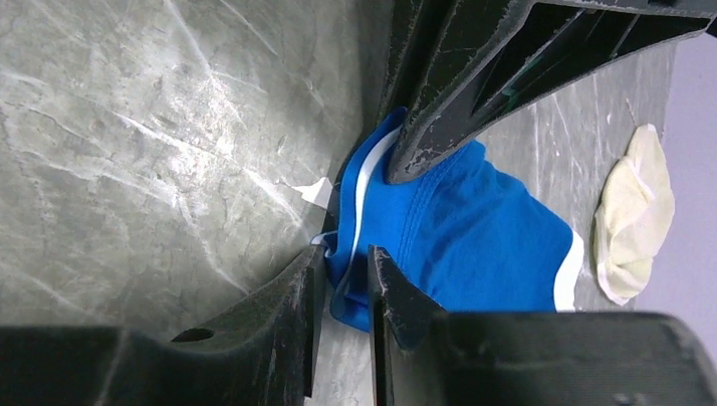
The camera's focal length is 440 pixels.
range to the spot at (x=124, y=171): 106 millimeters
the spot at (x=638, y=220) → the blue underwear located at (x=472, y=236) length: 339 millimeters
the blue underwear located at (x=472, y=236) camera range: 195 millimeters
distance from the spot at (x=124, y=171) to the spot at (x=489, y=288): 169 millimeters
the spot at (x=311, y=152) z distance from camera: 149 millimeters
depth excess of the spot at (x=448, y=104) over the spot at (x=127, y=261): 22 millimeters
